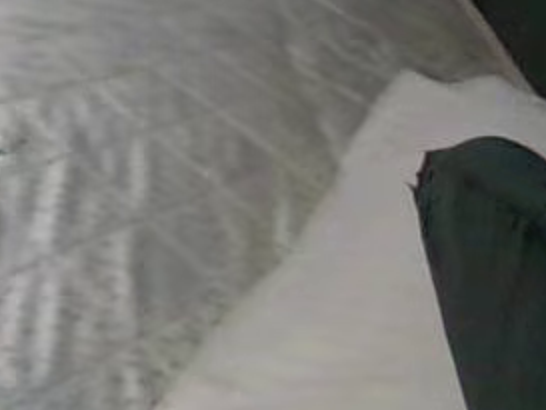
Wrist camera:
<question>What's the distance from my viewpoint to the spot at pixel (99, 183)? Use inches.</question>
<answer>27.4</answer>
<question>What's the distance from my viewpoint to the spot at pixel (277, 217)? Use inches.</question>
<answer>29.1</answer>
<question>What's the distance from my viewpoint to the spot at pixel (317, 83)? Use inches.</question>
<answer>37.1</answer>
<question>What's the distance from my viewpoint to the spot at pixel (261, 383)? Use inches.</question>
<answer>18.2</answer>
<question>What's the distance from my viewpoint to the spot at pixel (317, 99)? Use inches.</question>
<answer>36.0</answer>
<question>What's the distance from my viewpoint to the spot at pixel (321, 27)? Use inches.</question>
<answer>41.5</answer>
